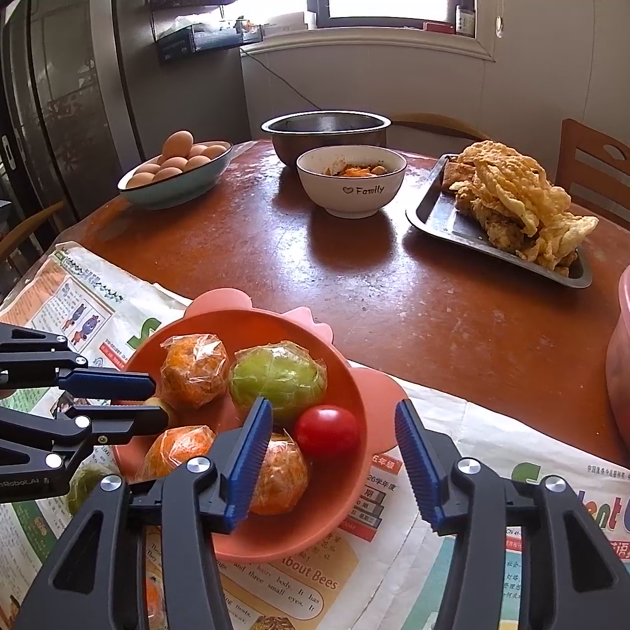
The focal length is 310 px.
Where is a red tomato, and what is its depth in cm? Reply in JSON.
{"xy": [327, 432], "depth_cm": 13.2}
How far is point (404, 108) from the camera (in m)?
0.842
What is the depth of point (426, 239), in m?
0.282
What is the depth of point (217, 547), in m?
0.104
